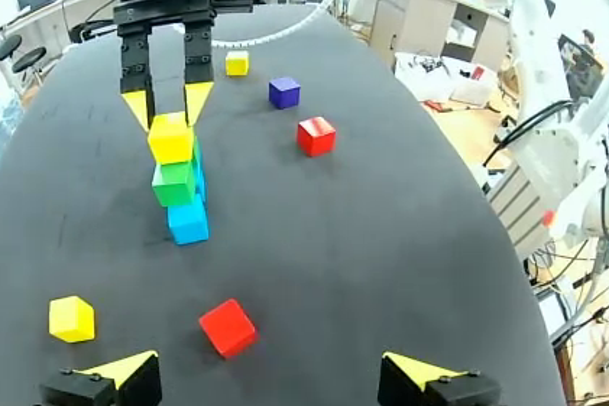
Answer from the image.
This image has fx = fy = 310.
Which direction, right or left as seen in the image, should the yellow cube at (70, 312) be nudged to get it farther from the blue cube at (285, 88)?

left

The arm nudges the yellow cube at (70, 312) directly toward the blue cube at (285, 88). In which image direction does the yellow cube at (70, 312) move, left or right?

right

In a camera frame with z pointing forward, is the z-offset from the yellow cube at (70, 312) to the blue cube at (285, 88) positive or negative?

positive

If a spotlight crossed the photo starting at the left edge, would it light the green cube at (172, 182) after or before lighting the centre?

before

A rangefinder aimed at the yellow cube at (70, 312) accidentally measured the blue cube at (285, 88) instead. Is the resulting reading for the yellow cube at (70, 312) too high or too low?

too high

